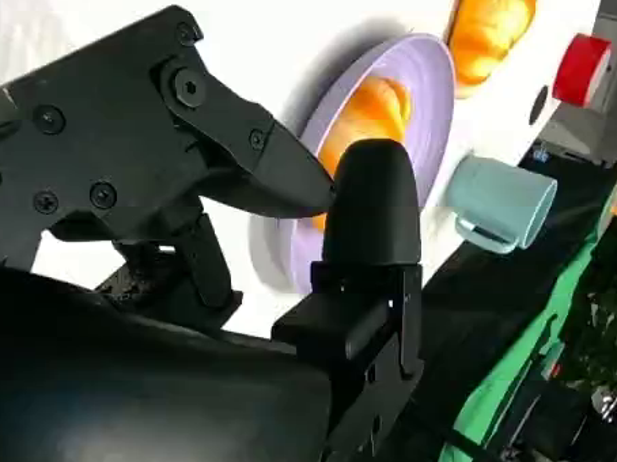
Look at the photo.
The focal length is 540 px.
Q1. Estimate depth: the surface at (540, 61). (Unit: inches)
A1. 25.5 inches

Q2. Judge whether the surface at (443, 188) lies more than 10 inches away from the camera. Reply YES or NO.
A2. YES

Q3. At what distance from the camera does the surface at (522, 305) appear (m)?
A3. 0.967 metres

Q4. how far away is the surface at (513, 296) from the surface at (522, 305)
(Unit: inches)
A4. 0.9 inches

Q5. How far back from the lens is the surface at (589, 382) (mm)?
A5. 4175 millimetres

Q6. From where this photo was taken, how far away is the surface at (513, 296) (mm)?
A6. 980 millimetres

